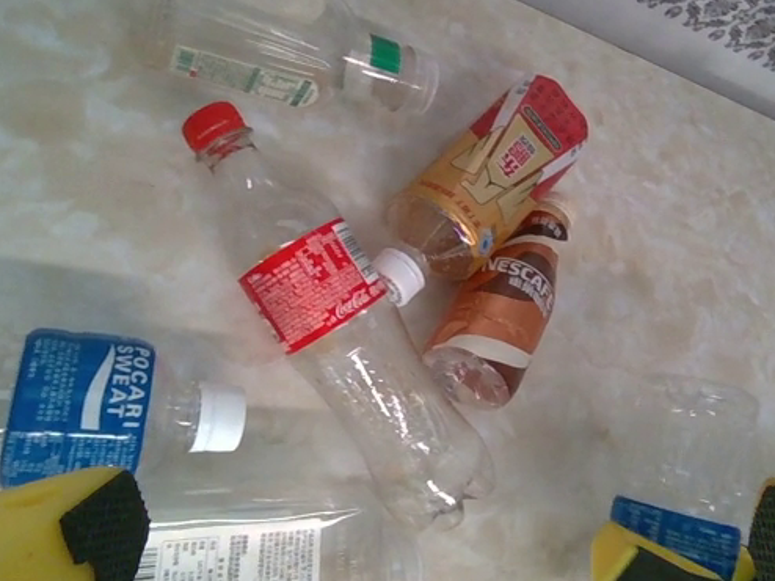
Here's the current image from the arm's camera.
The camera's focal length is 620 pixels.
Question: Would shoving the brown Nescafe bottle @ (507, 305) rightward bring it closer to the middle of the picture?
Answer: no

Question: With columns numbered from the right edge, is the column shift that would bring the brown Nescafe bottle @ (507, 305) to the centre positive or negative?
Answer: positive

Question: In pixel coordinates, is x of the blue Pocari Sweat bottle @ (83, 399) minus x of the red-labelled cola bottle @ (319, 305) positive or negative?
Answer: negative

Question: A person stands in front of the camera, facing it. Which of their hands, left or right, is farther from the blue Pocari Sweat bottle @ (83, 399)?
Answer: left

